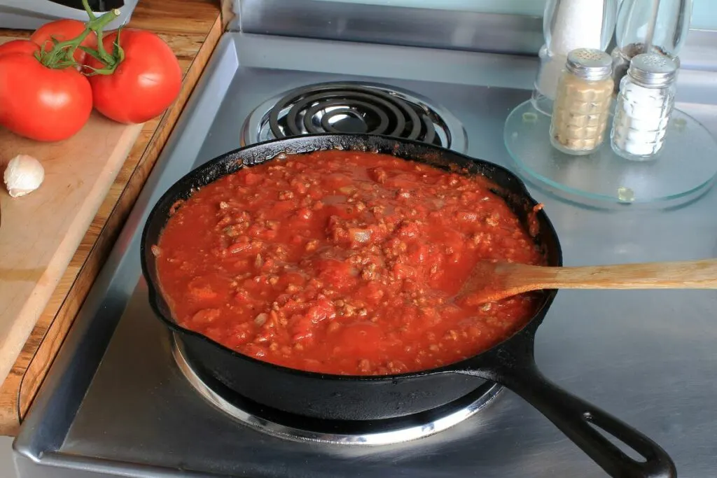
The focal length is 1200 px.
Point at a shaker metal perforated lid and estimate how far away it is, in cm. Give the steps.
Location: (652, 69)
Edge pixels: (629, 67), (676, 72)
Span in the image = √((676 − 629)² + (72 − 67)²) = 47 px
Real span ≈ 4.0 cm
Depth = focal length × real span / span in the image = 1200 × 4.0 / 47 = 102.1 cm
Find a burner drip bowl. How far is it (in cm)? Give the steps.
Location: (332, 428)
Edge pixels: (189, 383), (484, 406)
Span in the image = √((484 − 189)² + (406 − 383)²) = 296 px
Real span ≈ 20.9 cm
Depth = focal length × real span / span in the image = 1200 × 20.9 / 296 = 84.7 cm
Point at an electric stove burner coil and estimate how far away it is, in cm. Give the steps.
Location: (352, 115)
Edge pixels: (253, 113), (457, 121)
Span in the image = √((457 − 253)² + (121 − 113)²) = 204 px
Real span ≈ 19.0 cm
Depth = focal length × real span / span in the image = 1200 × 19.0 / 204 = 111.8 cm
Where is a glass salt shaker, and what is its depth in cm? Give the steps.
Location: (582, 102)
Edge pixels: (572, 154), (593, 49)
Span in the image = √((593 − 572)² + (154 − 49)²) = 107 px
Real span ≈ 9.3 cm
Depth = focal length × real span / span in the image = 1200 × 9.3 / 107 = 104.3 cm
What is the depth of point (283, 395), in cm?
81.6
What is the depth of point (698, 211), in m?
1.019
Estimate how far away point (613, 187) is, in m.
1.036
